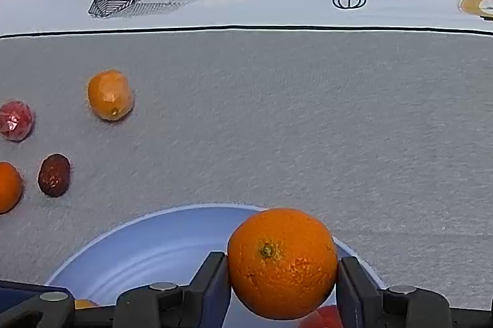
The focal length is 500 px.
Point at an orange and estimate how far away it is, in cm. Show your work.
Position in the image: (281, 263)
Endpoints: (277, 208), (289, 320)
Size in the image = √((289 − 277)² + (320 − 208)²) = 113 px
Real size ≈ 3.4 cm
Depth = focal length × real size / size in the image = 500 × 3.4 / 113 = 15.0 cm
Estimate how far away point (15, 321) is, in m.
0.08
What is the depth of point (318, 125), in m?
0.35
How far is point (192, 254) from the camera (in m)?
0.27
